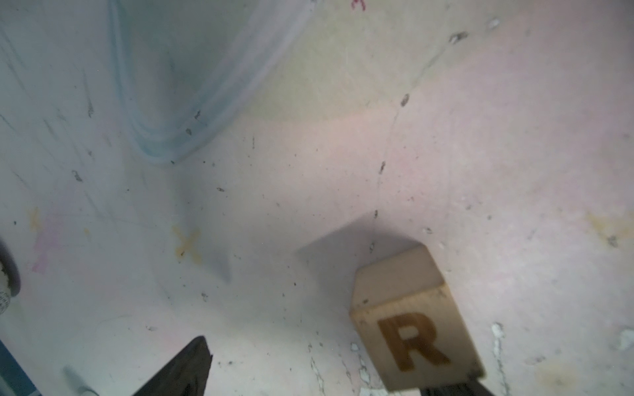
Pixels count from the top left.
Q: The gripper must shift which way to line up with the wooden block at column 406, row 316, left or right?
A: right
